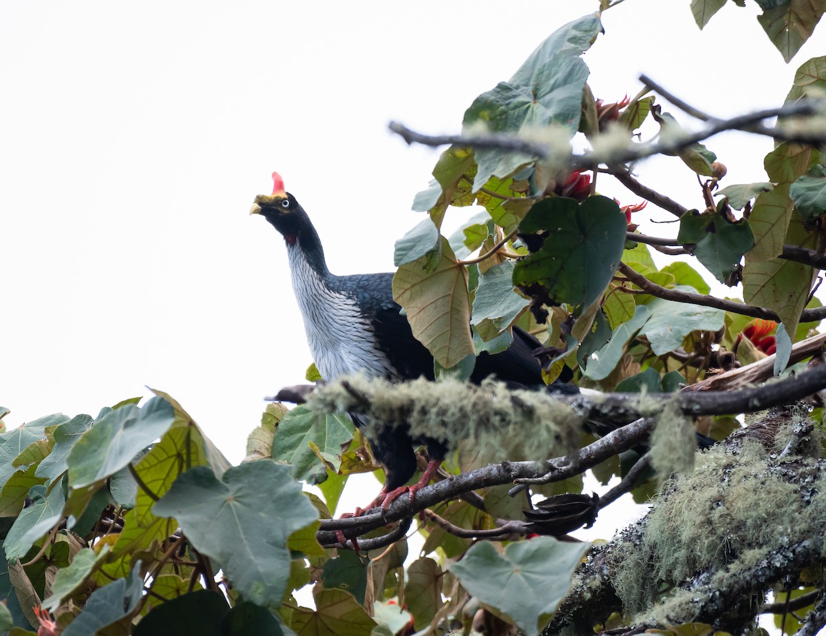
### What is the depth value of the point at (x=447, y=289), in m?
2.182m

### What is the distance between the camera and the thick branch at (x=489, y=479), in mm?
2226mm

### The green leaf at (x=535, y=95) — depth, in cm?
196.5cm

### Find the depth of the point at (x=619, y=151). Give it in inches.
49.8in

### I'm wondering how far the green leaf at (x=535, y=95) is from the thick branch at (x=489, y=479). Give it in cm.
72.9cm

